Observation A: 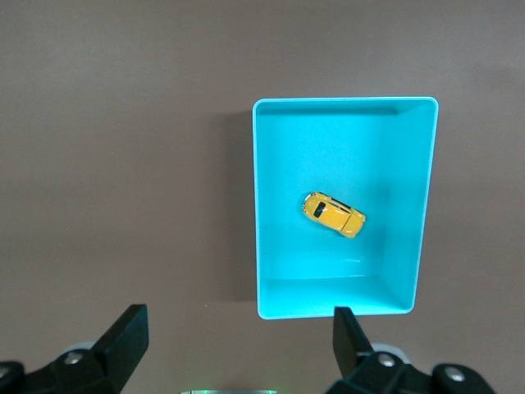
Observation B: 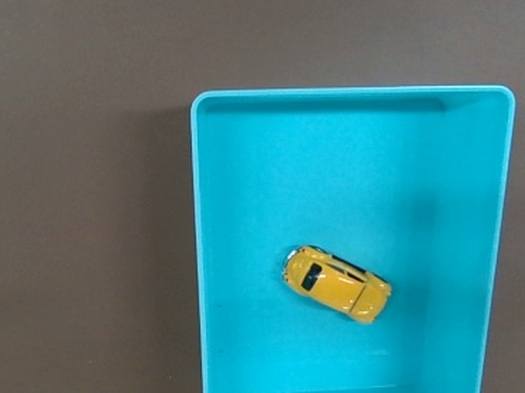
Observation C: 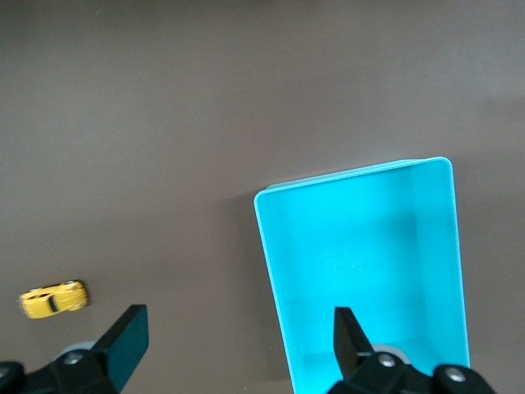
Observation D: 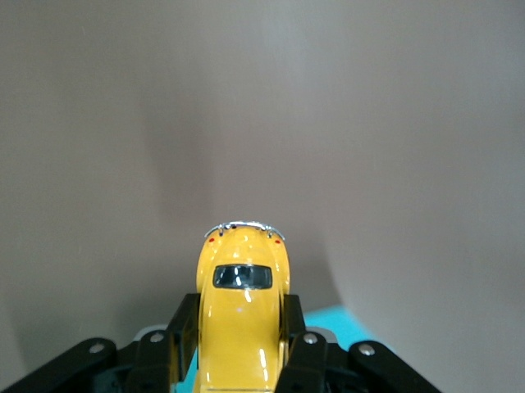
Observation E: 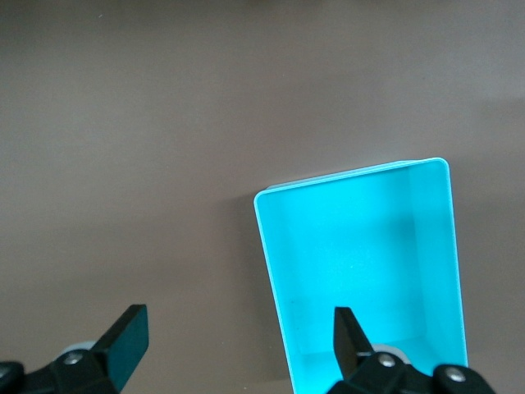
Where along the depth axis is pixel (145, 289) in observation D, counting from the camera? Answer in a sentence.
Along the camera's viewing axis, pixel (145, 289) in observation D is 32.8 centimeters out.

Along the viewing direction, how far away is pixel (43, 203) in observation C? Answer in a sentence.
Looking through the camera, pixel (43, 203) in observation C is about 50.9 centimeters away.

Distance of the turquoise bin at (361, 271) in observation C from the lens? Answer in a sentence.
The image puts the turquoise bin at (361, 271) in observation C at a depth of 50.8 centimeters.

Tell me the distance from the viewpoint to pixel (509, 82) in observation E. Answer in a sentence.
The distance between the lens and pixel (509, 82) in observation E is 45.5 centimeters.

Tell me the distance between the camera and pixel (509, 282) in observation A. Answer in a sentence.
Pixel (509, 282) in observation A lies at roughly 59.4 centimeters from the camera.

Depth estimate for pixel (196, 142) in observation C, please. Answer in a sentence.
The distance from the camera to pixel (196, 142) in observation C is 48.1 centimeters.

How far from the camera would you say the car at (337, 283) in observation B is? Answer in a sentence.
The car at (337, 283) in observation B appears at a camera distance of 51.1 centimeters.

